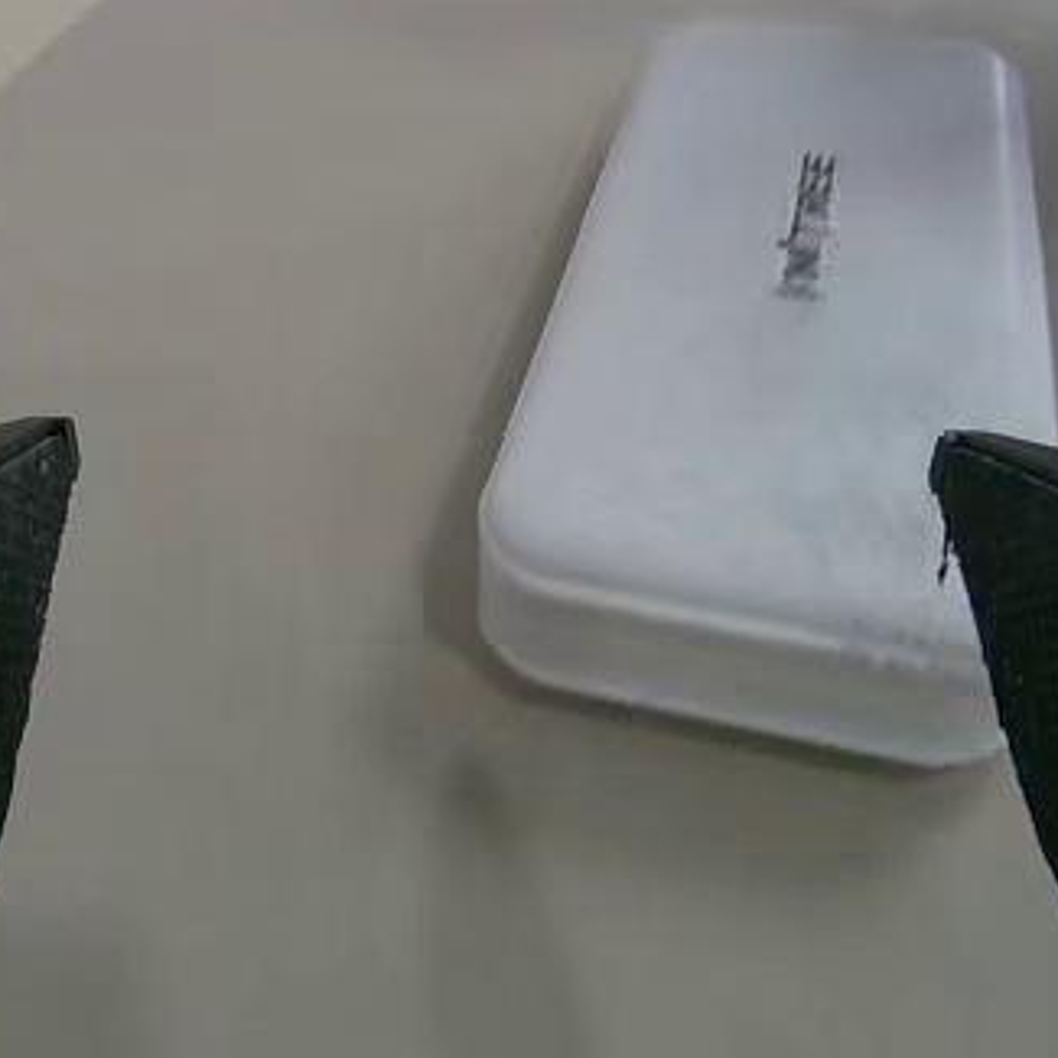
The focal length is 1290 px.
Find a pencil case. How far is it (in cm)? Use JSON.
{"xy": [782, 385], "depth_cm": 21.1}
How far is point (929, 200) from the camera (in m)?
0.249
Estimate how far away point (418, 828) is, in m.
0.194
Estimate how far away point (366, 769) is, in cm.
20.1
